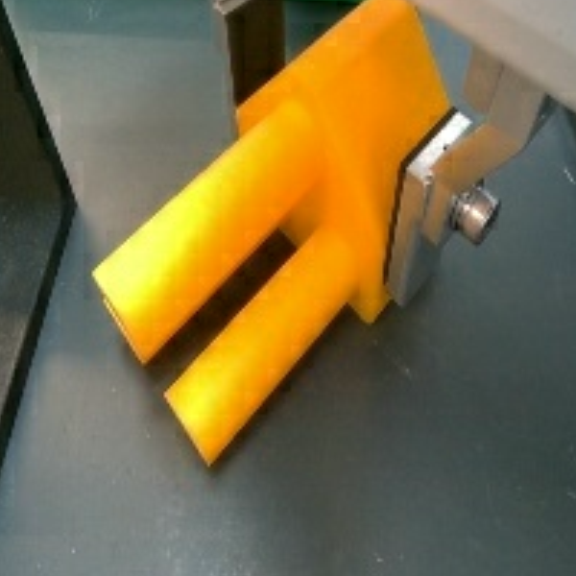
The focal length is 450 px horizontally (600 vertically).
Input: Is it more than 0.09m from the camera to the spot at column 254, row 203?
A. No
B. Yes
Output: B. Yes
Input: Work out which of the spot at column 237, row 560 and the spot at column 87, row 344 is closer to the camera.
A. the spot at column 87, row 344
B. the spot at column 237, row 560
Output: B. the spot at column 237, row 560
Input: How far from the camera would you say the spot at column 36, row 430 is?
A. 0.132m
B. 0.195m
Output: A. 0.132m
Input: How far does the camera sit from the spot at column 70, row 47?
A. 0.050m
B. 0.216m
C. 0.104m
Output: B. 0.216m
Input: Compare the depth of the spot at column 401, row 430 and the spot at column 525, row 237. Which is farther?
A. the spot at column 525, row 237
B. the spot at column 401, row 430
Output: A. the spot at column 525, row 237
Input: Estimate how far the spot at column 70, row 47 lies from the spot at column 87, row 344 in the physical scene.
A. 0.252m
B. 0.129m
C. 0.034m
D. 0.066m
Output: B. 0.129m
